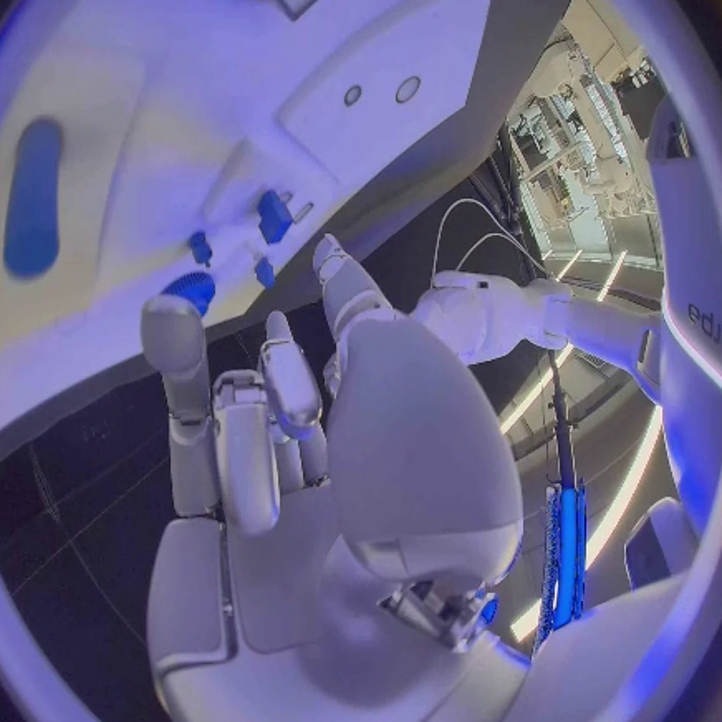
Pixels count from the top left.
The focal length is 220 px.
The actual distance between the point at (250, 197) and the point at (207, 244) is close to 4.0 centimetres.
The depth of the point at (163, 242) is 9.6 centimetres.
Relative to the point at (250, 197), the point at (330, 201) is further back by 8.7 centimetres.
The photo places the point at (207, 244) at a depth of 12.2 centimetres.
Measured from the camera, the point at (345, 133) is 12.6 centimetres away.
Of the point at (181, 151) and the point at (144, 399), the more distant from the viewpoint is the point at (144, 399).
